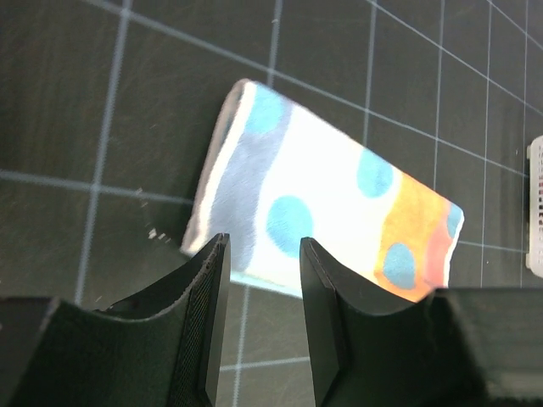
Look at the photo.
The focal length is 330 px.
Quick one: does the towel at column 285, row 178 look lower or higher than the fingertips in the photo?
In the photo, the towel at column 285, row 178 appears higher than the fingertips.
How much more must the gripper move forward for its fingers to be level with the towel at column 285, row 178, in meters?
The towel at column 285, row 178 is 0.079 meters ahead.
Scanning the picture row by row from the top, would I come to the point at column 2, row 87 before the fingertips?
Yes.
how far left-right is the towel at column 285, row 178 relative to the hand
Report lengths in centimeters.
Something like 1.3 centimeters right.
